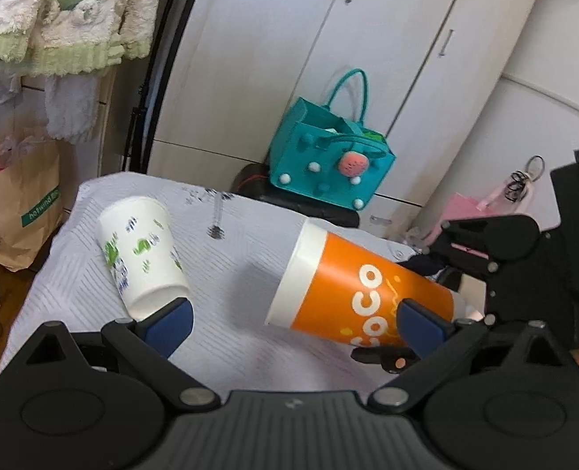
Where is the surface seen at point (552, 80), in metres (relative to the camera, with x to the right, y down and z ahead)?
(0.890, -0.513, 0.751)

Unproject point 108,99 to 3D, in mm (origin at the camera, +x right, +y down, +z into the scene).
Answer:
(-571, -420, 855)

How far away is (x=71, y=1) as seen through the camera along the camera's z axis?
0.336 meters

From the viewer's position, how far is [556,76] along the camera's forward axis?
2.399 ft

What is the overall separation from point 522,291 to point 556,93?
1.057m

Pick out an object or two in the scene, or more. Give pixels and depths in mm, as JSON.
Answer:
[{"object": "orange cup", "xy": [350, 287], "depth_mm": 187}, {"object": "brown paper bag", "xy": [9, 203], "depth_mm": 622}, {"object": "teal bag", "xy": [332, 164], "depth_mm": 811}]

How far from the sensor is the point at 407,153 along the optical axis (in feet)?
3.569

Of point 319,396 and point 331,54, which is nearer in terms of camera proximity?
point 319,396

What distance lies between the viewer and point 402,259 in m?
0.493

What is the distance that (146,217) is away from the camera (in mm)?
243

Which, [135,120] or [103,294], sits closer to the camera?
[103,294]

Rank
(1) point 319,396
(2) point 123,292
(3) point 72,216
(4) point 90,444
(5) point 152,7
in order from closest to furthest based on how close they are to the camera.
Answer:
1. (4) point 90,444
2. (1) point 319,396
3. (2) point 123,292
4. (3) point 72,216
5. (5) point 152,7

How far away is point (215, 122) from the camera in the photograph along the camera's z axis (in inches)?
34.18

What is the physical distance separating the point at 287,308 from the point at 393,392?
129 millimetres

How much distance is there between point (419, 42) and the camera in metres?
0.824

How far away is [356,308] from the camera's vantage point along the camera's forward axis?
7.41 inches

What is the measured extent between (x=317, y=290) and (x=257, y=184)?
708 millimetres

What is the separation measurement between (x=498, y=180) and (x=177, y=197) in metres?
1.051
